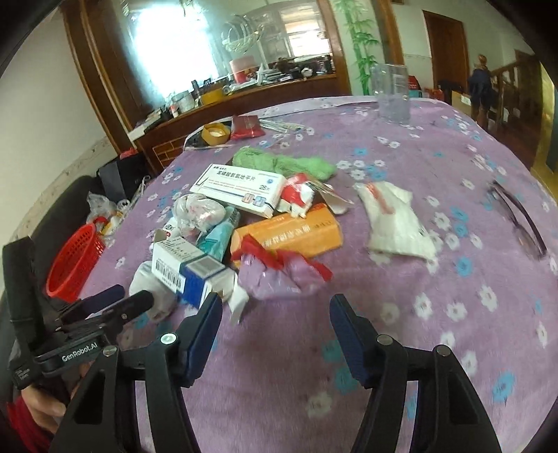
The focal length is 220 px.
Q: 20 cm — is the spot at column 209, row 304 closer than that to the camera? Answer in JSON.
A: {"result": true}
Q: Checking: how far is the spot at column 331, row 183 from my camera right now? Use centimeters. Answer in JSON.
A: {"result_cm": 27.7}
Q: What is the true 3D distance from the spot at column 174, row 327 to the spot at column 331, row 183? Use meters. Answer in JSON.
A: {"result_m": 0.260}
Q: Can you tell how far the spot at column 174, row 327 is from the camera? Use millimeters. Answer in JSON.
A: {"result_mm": 187}
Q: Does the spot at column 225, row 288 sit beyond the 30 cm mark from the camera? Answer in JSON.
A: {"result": false}
